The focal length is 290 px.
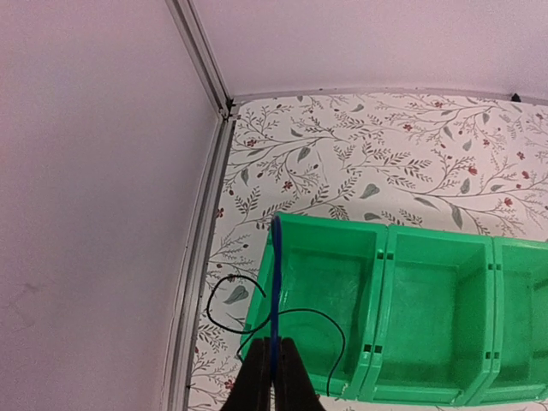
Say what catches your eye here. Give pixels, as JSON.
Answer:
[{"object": "black cable", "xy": [303, 309]}]

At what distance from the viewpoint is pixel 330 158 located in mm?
431

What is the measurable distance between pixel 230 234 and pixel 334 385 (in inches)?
9.41

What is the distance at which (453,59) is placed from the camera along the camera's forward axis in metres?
0.415

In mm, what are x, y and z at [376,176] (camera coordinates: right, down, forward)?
(151, -35, 400)

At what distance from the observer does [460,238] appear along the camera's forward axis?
0.255 metres

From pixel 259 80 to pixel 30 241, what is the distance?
46.9 cm

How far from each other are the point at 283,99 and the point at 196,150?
0.184m

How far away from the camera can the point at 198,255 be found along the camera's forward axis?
0.402 metres

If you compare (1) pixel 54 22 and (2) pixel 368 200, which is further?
(2) pixel 368 200

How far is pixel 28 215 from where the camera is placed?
0.601 ft

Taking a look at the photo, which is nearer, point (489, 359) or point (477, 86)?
point (489, 359)

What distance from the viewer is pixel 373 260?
0.269 metres

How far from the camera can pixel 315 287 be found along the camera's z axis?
0.338 m

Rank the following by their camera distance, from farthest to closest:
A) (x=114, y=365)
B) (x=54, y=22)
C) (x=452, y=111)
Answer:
(x=452, y=111)
(x=114, y=365)
(x=54, y=22)

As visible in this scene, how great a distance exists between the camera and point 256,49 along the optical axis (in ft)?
1.529

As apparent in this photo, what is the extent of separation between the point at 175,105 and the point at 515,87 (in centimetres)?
65.6

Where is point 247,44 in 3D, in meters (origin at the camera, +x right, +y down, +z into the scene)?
(-0.041, -0.274, 0.457)
